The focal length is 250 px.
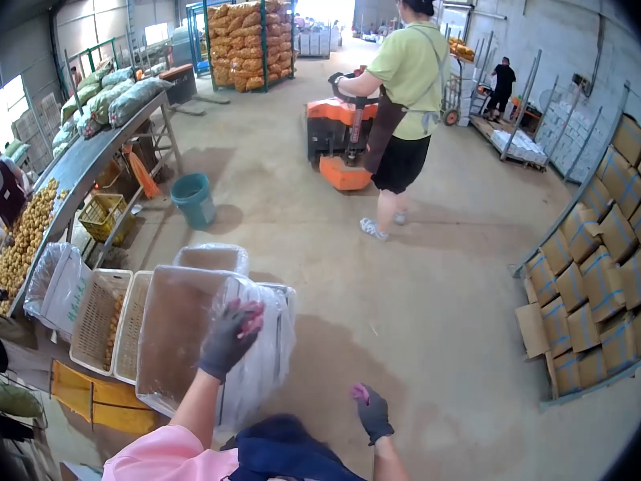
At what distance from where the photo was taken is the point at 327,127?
1912mm

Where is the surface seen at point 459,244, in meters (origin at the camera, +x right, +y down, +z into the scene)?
(1.231, 0.038, 1.938)

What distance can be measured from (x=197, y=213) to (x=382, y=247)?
1405 millimetres

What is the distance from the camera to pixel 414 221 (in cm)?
205.8

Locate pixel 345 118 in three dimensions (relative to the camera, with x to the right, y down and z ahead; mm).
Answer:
(210, -979, 1813)

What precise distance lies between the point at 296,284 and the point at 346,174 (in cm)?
98.2

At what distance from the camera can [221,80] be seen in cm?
375.4

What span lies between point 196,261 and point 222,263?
0.16m

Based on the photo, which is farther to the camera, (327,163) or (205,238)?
(327,163)

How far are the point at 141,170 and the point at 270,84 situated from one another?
116.30 inches

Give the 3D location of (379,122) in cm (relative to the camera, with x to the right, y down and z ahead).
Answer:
(30.7, -60.6, 114.1)

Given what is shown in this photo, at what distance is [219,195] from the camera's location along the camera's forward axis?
6.644ft

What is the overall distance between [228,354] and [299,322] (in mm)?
1082

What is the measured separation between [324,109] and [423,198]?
1.30 metres

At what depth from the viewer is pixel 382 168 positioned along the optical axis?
1.30 metres

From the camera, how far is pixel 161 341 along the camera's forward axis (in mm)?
532

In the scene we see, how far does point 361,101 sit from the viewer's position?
1289mm

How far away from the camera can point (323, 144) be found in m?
1.99

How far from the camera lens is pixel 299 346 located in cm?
132.8
